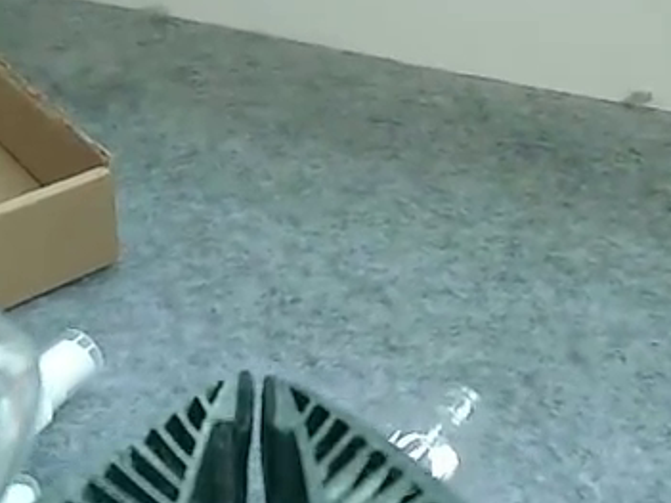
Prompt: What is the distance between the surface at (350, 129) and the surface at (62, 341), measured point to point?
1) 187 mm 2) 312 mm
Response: 1

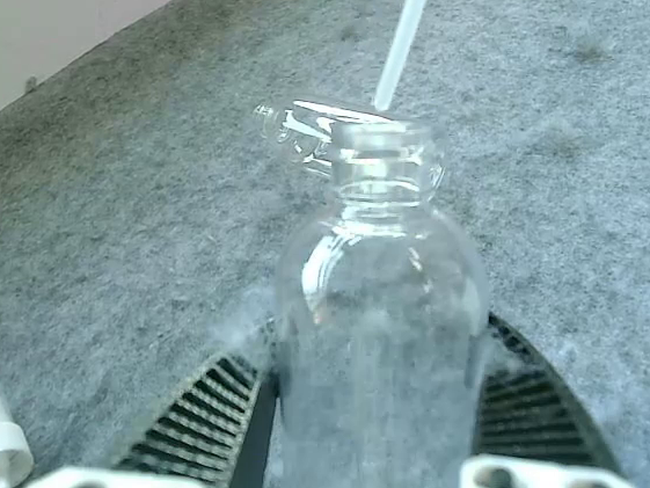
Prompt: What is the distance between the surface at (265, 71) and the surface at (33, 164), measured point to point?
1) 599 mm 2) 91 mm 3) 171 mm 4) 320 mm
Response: 3

